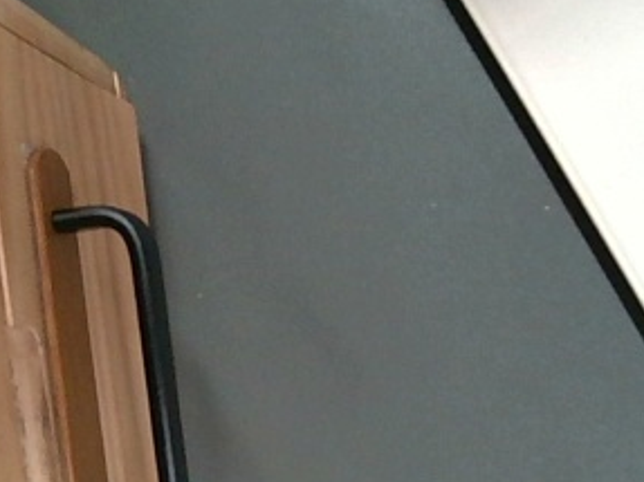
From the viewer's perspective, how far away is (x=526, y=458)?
387mm

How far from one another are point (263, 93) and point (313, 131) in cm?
2.9

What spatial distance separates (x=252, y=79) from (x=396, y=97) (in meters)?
0.07

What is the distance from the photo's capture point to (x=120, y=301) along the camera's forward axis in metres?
0.31

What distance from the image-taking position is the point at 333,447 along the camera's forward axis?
39.5cm

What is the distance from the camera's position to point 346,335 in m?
0.40

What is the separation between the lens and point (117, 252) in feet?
1.04

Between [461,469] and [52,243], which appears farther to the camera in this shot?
[461,469]

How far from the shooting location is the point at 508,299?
38.9cm

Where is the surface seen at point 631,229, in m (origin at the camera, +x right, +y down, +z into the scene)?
(0.127, -0.004, 0.382)

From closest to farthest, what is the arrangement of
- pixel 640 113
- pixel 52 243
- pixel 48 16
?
pixel 52 243 < pixel 640 113 < pixel 48 16

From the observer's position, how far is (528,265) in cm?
38.8

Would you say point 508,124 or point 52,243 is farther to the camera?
point 508,124

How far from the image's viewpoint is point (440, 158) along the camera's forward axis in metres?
0.39

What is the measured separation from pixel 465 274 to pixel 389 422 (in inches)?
2.92

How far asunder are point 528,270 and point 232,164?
13.9 cm

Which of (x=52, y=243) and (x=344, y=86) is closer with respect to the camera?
(x=52, y=243)

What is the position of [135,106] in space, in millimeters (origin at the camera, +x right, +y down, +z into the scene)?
(-89, -64, 409)

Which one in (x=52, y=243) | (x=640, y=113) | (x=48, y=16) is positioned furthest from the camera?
(x=48, y=16)

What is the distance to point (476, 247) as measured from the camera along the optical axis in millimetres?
391

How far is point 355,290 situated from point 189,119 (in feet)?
0.36

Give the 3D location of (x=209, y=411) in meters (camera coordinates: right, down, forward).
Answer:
(-0.053, 0.081, 0.403)

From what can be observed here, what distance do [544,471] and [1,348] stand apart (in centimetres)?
25.1
